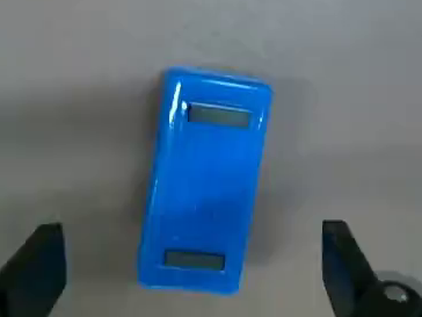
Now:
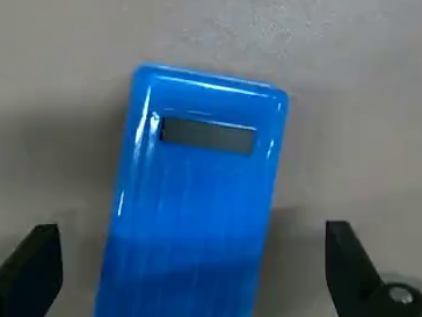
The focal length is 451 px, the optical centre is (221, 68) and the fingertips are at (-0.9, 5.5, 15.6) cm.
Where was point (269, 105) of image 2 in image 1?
[260, 95]
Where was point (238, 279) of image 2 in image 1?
[234, 231]
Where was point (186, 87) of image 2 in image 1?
[203, 84]
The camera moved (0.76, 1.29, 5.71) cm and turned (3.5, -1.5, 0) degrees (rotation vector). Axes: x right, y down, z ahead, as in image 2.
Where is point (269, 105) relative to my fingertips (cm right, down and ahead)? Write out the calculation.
In image 1: (260, 95)
Lens distortion: small
Without the rotation = (260, 95) rotated by (-3.5, 1.5, 0) degrees = (272, 123)
Disparity in y = 123 − 105 = 18 px
Pixels from centre = 123 − 68 = 55 px
Depth = (focal length × move down − pixels from centre × move ahead) ÷ disparity = (451 × 1.29 − 55 × 5.71) ÷ 18 = (581.79 − 314.05) ÷ 18 = 267.74 ÷ 18 = 14.9 cm
Right of the camera = (x − centre x) × depth ÷ focal length = (269 − 221) × 14.9 ÷ 451 = 1.6 cm
Down from the camera = (y − centre y) × depth ÷ focal length = (105 − 68) × 14.9 ÷ 451 = 1.2 cm
Offset = (right, down, depth) − fingertips = (1.6, 1.2, 14.9) − (-0.9, 5.5, 15.6) = (2.5, -4.3, -0.7) cm
Would the fingertips close on that exact spot? no
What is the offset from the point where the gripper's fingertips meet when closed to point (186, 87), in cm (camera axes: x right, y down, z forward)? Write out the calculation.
In image 1: (203, 84)
Lens distortion: small
Without the rotation = (203, 84) rotated by (-3.5, 1.5, 0) degrees = (215, 112)
Disparity in x = 215 − 186 = 29 px
Pixels from centre = 215 − 221 = -6 px
Depth = (focal length × move right − pixels from centre × move ahead) ÷ disparity = (451 × 0.76 − (-6) × 5.71) ÷ 29 = (342.76 − (-34.26)) ÷ 29 = 377.02 ÷ 29 = 13.0 cm
Right of the camera = (x − centre x) × depth ÷ focal length = (186 − 221) × 13.0 ÷ 451 = -1.0 cm
Down from the camera = (y − centre y) × depth ÷ focal length = (87 − 68) × 13.0 ÷ 451 = 0.5 cm
Offset = (right, down, depth) − fingertips = (-1.0, 0.5, 13.0) − (-0.9, 5.5, 15.6) = (-0.1, -5.0, -2.6) cm
Would the fingertips close on that exact spot? no
